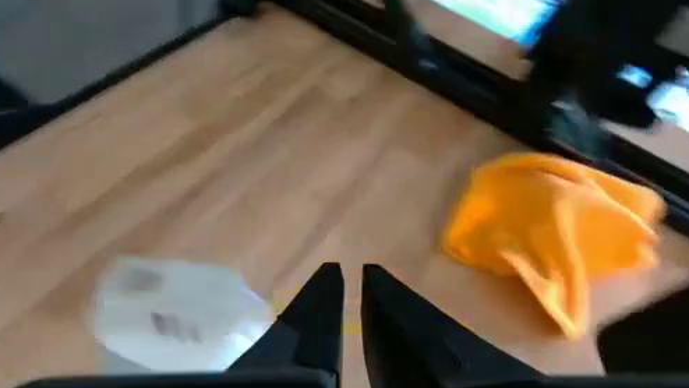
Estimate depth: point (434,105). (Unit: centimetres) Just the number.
54.5
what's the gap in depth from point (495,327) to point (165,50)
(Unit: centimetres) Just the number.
12.9
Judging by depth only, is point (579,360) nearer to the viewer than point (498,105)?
Yes
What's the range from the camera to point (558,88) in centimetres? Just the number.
49.1
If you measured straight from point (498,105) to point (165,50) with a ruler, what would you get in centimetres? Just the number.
38.6
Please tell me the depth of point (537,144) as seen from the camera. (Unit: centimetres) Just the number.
52.1
